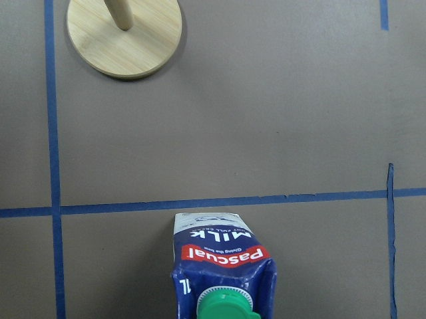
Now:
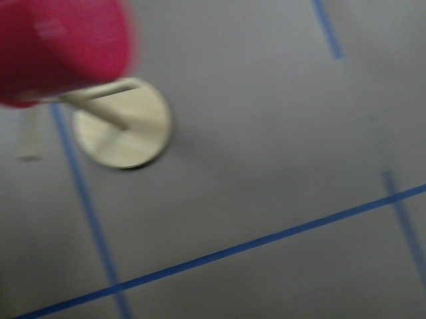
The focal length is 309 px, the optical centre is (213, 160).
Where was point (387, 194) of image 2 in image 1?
[385, 187]
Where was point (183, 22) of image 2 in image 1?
out of view
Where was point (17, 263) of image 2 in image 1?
out of view
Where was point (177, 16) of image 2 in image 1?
out of view
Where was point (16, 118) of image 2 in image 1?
out of view
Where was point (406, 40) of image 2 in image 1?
out of view
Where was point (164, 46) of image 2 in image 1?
out of view
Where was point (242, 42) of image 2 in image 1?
out of view
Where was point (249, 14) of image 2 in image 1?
out of view
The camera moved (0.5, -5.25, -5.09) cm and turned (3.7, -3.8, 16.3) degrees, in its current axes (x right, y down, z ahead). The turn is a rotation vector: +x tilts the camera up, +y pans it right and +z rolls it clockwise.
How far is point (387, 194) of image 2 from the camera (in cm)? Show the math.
Match in image 1: (385, 187)
Lens distortion: small
Without the rotation = (385, 187) rotated by (-3.7, 3.8, -16.3) degrees = (417, 154)
Shift in y = 154 − 194 = -40 px
Pixels from centre = 154 − 160 = -6 px
Depth = (focal length × move down − pixels from centre × move ahead) / shift = (309 × (-5.25) − (-6) × (-5.09)) / (-40) = (-1622.25 − 30.54) / (-40) = -1652.79 / (-40) = 41.3 cm
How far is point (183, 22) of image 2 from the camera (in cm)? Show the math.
Match in image 1: out of view, so can't triangulate
Depth by eye ≈ 42.9 cm
